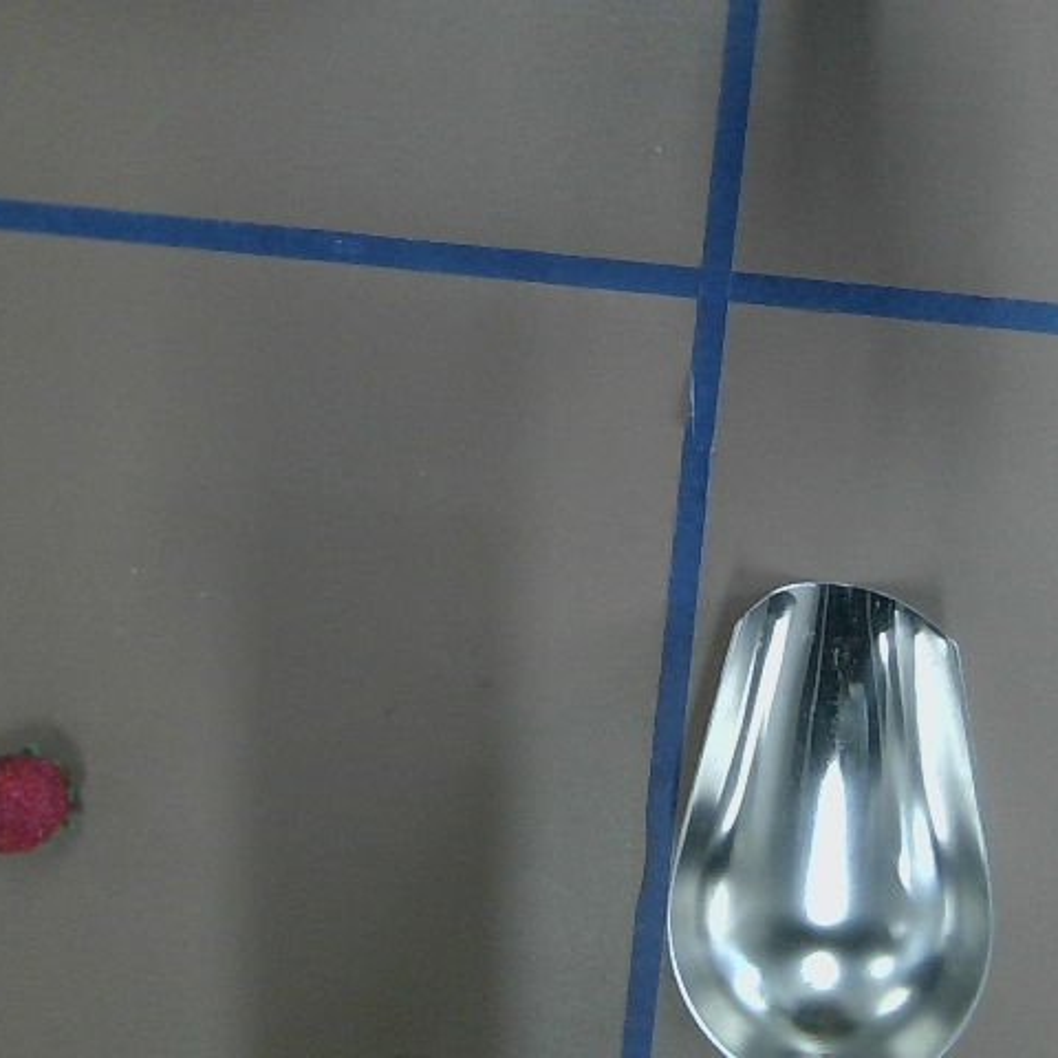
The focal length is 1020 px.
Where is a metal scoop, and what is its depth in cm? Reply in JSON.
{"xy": [838, 858], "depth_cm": 32.2}
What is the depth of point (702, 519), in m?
0.336
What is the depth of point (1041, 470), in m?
0.337
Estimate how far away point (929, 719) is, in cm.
32.8
